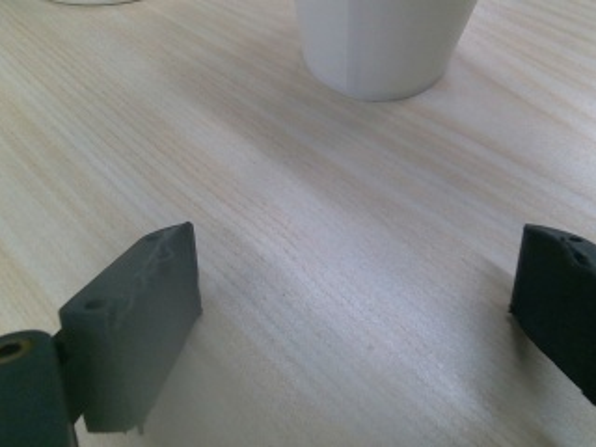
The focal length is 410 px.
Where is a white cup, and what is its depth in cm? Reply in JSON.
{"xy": [379, 41], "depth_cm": 12.3}
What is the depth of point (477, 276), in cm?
11.0
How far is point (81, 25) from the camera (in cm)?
16.2
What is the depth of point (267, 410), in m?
0.093
